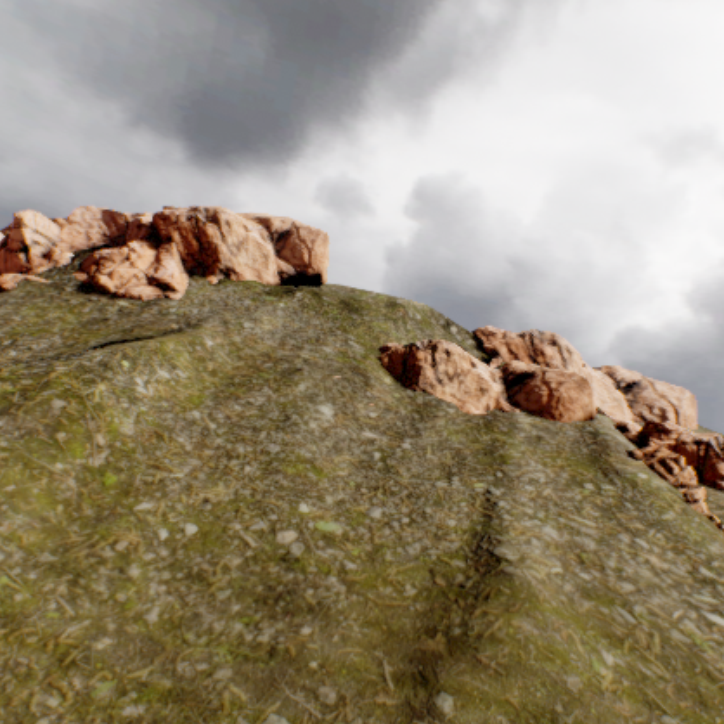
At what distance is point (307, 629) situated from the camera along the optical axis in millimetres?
26499

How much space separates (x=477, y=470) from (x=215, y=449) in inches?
790

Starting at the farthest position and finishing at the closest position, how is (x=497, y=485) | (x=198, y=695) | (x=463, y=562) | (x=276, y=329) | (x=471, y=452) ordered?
1. (x=276, y=329)
2. (x=471, y=452)
3. (x=497, y=485)
4. (x=463, y=562)
5. (x=198, y=695)

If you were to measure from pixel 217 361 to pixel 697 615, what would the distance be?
148 ft

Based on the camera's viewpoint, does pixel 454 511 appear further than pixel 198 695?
Yes

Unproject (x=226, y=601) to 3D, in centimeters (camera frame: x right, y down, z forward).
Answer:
(-664, 1201, 2847)

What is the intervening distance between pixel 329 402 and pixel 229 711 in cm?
3192

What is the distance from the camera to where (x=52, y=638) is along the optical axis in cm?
2522

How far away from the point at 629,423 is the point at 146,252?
6594cm

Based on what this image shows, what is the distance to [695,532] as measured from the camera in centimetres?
3801

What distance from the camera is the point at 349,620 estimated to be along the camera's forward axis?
27028 mm

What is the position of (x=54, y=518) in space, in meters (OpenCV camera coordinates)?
(-16.75, 8.67, 32.15)

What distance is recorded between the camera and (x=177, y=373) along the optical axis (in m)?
50.9

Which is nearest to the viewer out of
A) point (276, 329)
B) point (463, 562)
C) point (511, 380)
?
point (463, 562)

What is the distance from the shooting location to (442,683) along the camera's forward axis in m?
22.9

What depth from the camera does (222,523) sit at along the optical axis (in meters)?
34.7

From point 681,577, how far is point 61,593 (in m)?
34.4

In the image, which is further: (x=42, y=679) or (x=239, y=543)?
(x=239, y=543)

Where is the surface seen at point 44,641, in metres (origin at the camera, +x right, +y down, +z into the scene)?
(-13.41, 11.96, 24.98)

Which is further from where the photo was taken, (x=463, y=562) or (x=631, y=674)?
(x=463, y=562)

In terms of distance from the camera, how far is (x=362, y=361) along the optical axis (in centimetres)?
6457

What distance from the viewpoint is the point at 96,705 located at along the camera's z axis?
73.2ft

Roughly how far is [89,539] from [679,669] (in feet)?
101
